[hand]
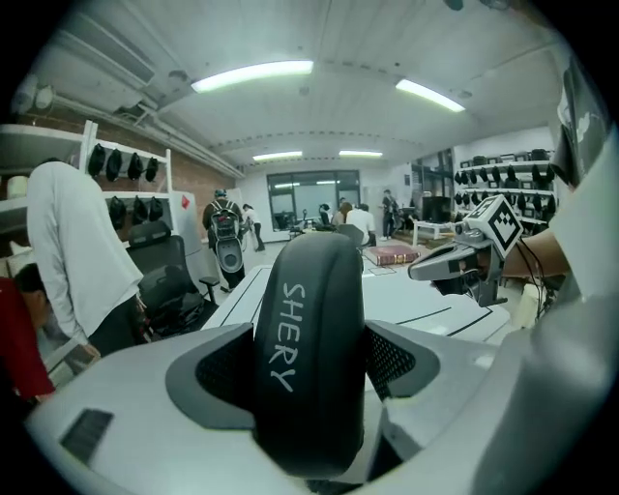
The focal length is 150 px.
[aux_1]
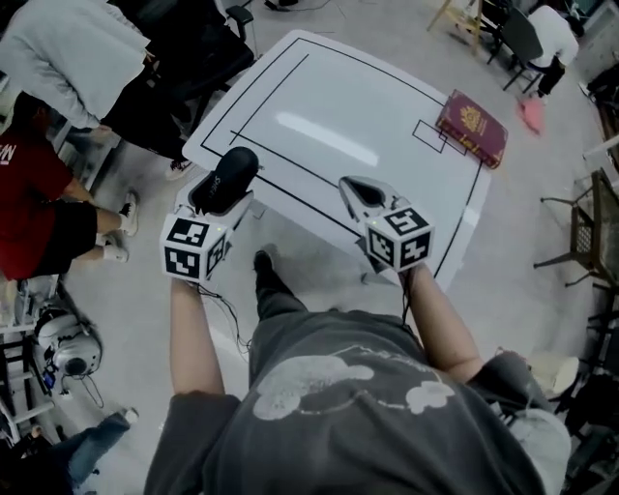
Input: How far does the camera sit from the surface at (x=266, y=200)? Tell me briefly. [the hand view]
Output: 504 cm from the camera.
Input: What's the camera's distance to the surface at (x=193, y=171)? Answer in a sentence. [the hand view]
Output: That's 246 cm.
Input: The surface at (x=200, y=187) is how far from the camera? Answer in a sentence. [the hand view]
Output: I'd say 277 cm.
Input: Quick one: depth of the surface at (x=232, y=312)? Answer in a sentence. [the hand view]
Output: The surface at (x=232, y=312) sits about 37 cm away.
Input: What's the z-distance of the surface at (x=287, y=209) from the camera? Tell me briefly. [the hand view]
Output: Close to 531 cm.
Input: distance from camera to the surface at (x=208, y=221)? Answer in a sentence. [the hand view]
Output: That's 177 cm.
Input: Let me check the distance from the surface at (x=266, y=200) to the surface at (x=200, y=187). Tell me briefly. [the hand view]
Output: Around 249 cm.
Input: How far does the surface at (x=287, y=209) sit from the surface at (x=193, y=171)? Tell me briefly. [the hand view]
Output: 334 cm or so.
